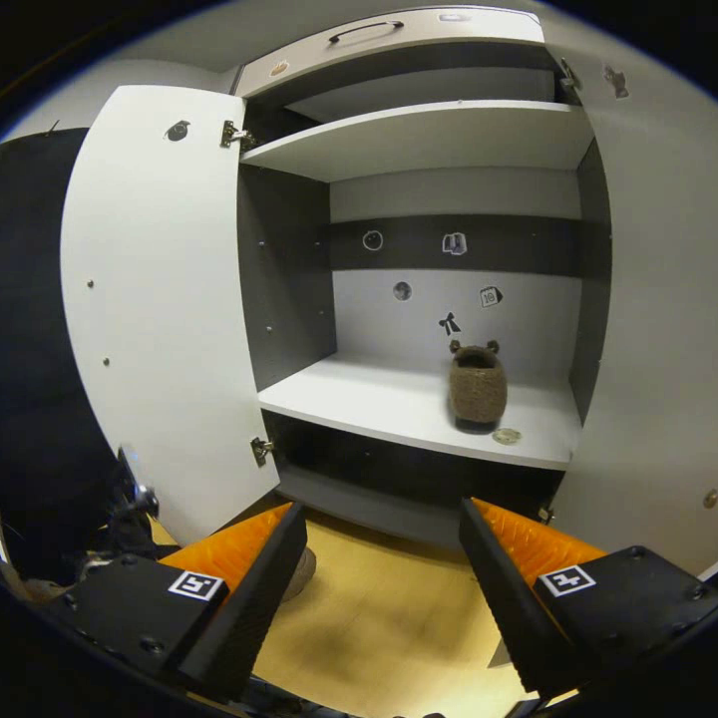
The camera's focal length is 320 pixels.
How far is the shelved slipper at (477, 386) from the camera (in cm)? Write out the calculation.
Actual span ≈ 7.6 cm
Opposite edges: (448, 386), (507, 388)
Span in the image = √((507 - 448)² + (388 - 386)²) = 59 px
Distance from the camera = focal length · actual span / span in the image = 320 · 7.6 / 59 = 41.2 cm
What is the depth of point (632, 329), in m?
0.183
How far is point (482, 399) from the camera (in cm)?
37.9
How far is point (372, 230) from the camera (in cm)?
58.3
